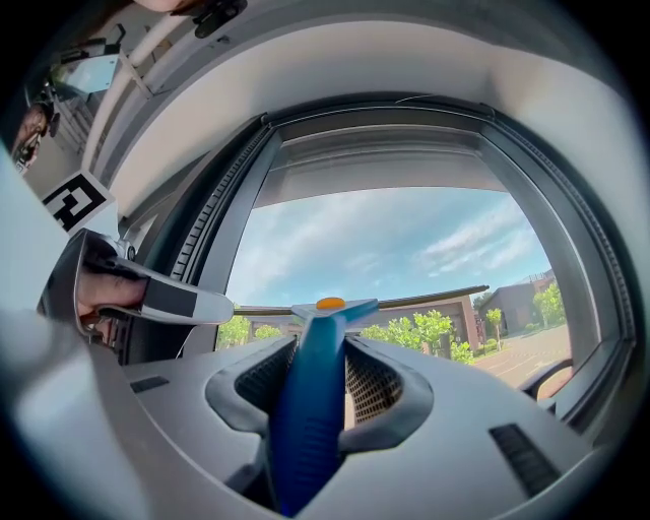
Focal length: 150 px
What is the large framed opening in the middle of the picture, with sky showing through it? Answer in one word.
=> Window
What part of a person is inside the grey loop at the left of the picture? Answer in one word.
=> Fingers
Find the real distance, not the image one, between the squeegee handle near (310, 391) and the point at (197, 246). [inches]
=> Roughly 9.2 inches
Is the camera more than 4 inches away from the squeegee handle near (310, 391)?
=> No
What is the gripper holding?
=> It is holding a blue tool with a light blue top and an orange piece at its tip.
how far away is the point at (397, 135) from the point at (363, 196)
[inches]
=> Roughly 11.8 inches
